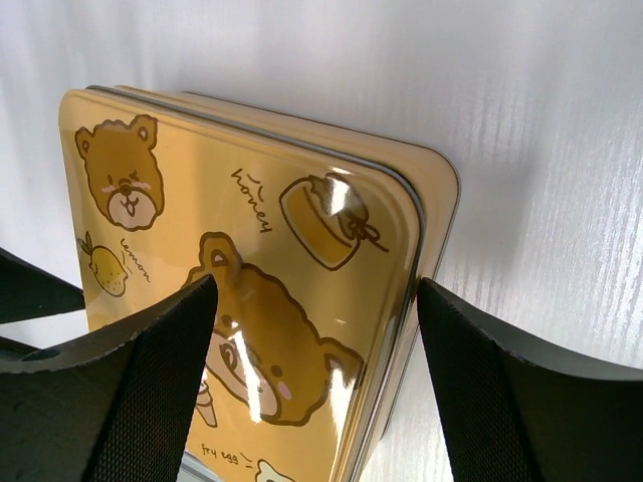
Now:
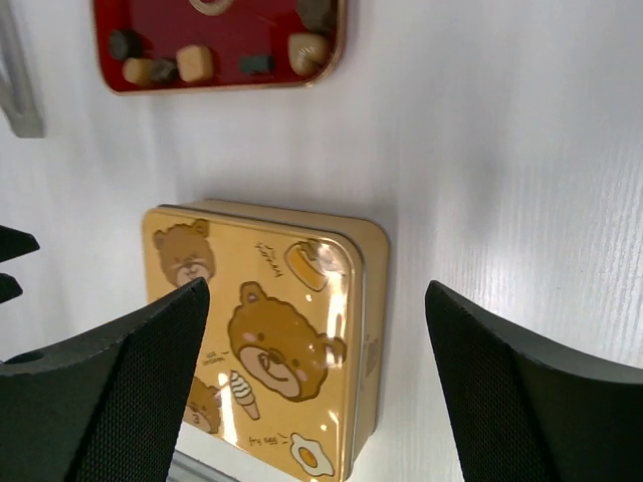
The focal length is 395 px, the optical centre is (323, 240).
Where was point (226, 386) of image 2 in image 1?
hidden
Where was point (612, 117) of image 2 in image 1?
out of view
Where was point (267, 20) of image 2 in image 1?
out of view
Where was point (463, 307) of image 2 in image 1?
on the gripper
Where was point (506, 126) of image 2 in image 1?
out of view
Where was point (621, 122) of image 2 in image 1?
out of view
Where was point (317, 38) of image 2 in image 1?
out of view
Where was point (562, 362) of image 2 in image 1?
on the gripper
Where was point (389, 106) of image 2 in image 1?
out of view
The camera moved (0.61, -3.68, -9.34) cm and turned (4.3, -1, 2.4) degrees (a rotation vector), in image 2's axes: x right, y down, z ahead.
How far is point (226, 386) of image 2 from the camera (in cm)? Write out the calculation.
Match in image 1: hidden, so can't triangulate
Depth by eye ≈ 28.8 cm
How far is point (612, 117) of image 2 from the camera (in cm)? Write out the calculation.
Match in image 1: out of view, so can't triangulate
Depth by eye ≈ 19.8 cm
